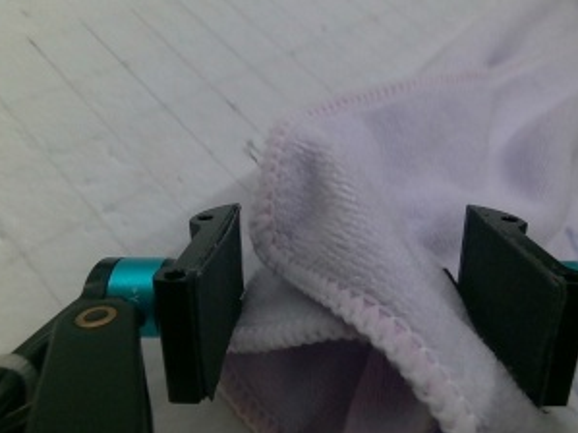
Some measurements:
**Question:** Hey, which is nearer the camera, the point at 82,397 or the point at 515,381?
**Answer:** the point at 82,397

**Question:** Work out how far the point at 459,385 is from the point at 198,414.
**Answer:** 5.7 centimeters

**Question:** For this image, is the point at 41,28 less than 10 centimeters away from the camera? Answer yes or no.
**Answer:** no

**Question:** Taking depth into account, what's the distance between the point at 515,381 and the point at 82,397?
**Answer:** 7.2 centimeters

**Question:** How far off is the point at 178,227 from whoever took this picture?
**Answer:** 12.2 centimeters

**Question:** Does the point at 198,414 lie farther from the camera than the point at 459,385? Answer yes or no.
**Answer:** yes

